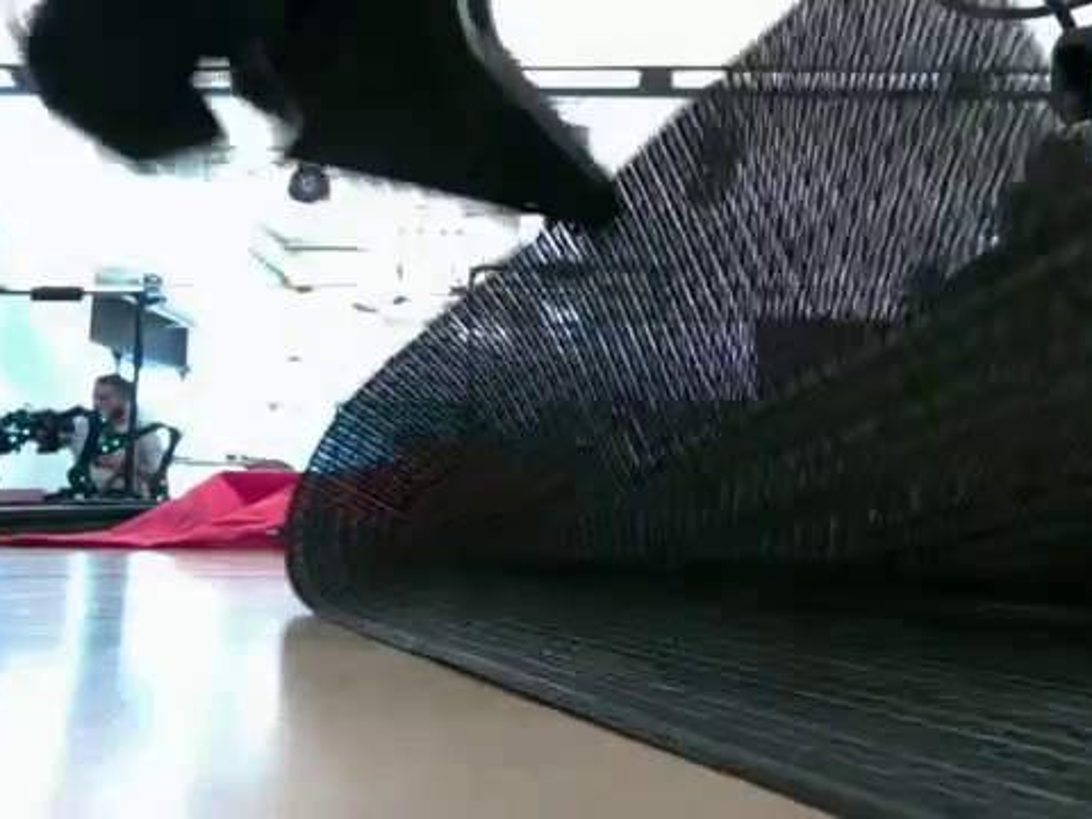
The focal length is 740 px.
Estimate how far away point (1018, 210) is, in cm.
38.3
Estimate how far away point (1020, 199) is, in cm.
38.0
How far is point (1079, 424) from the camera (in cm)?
36.4
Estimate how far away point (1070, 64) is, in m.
0.313
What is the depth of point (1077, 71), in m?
0.314
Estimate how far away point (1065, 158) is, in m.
0.359
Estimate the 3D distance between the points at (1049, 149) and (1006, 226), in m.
0.042
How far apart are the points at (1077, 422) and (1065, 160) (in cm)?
12.7
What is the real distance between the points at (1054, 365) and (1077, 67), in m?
0.138
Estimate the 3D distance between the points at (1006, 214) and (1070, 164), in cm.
3.7
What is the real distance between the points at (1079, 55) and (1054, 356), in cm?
13.8
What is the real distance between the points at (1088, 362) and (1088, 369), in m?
0.003
